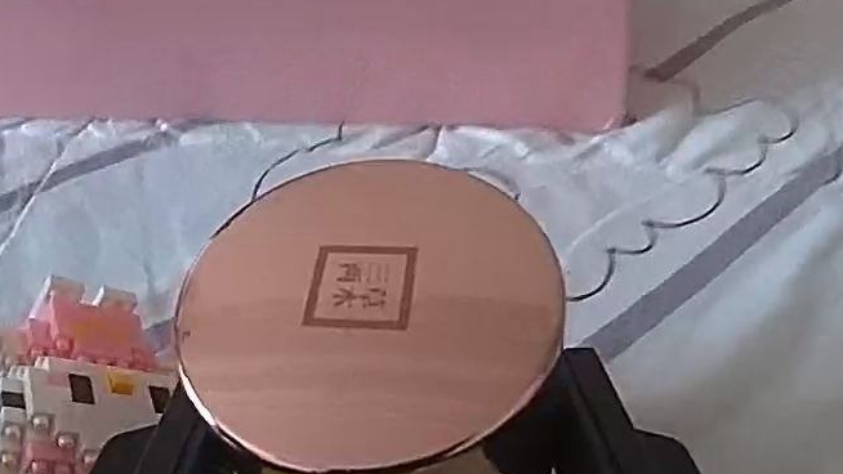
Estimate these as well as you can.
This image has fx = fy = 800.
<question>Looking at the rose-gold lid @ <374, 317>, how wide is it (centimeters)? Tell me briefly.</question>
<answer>About 4.8cm, judging by the image.</answer>
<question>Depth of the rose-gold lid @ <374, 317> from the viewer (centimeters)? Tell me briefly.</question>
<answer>Its depth is about 9.5cm.</answer>
